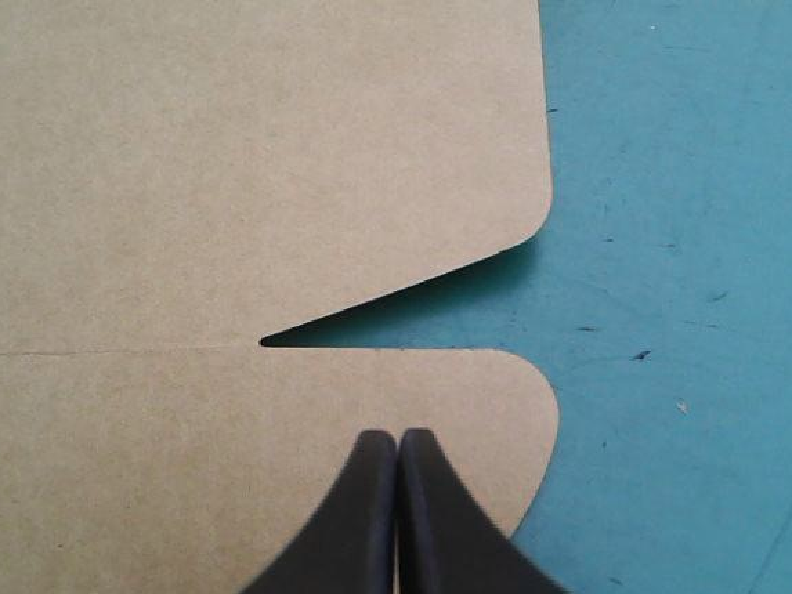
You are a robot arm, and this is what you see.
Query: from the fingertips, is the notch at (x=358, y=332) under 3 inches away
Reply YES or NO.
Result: NO
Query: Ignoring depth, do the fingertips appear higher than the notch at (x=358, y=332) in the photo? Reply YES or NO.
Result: NO
